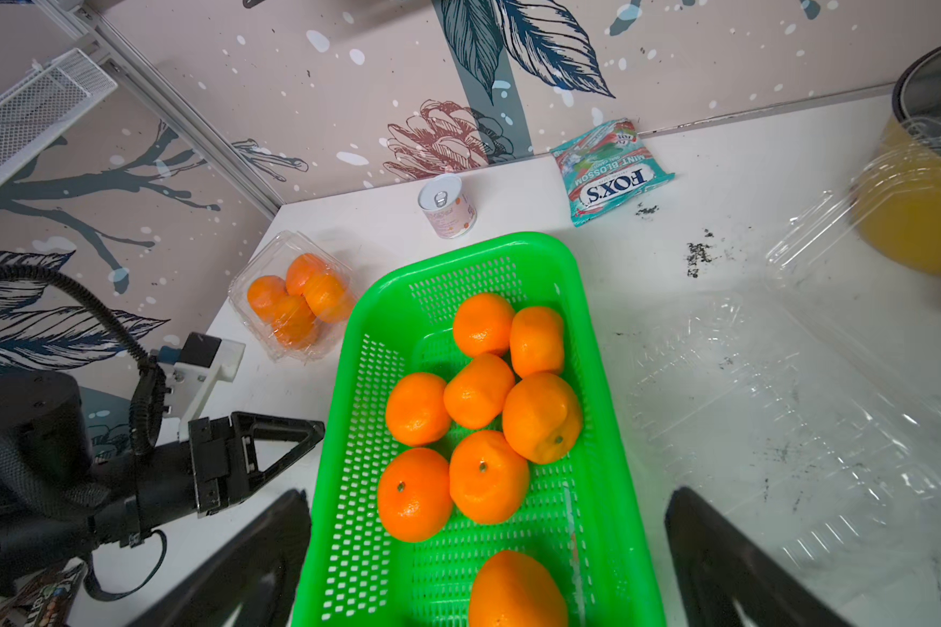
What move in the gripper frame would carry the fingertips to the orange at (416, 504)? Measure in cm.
6.1 cm left, 19.2 cm down, 13.8 cm forward
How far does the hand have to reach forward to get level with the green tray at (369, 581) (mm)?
111 mm
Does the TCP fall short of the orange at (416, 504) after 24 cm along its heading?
no
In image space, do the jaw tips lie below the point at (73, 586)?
no
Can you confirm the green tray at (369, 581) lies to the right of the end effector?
no
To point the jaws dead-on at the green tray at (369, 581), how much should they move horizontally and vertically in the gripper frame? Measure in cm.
10.1 cm left, 24.7 cm down
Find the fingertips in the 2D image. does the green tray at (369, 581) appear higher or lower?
lower
